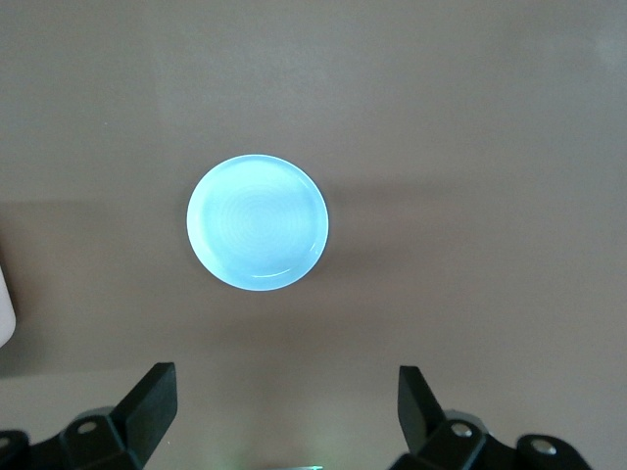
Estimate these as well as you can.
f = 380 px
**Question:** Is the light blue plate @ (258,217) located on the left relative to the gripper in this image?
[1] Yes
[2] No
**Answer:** 1

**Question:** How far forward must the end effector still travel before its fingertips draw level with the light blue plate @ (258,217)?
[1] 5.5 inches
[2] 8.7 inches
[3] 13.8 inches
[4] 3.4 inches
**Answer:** 3

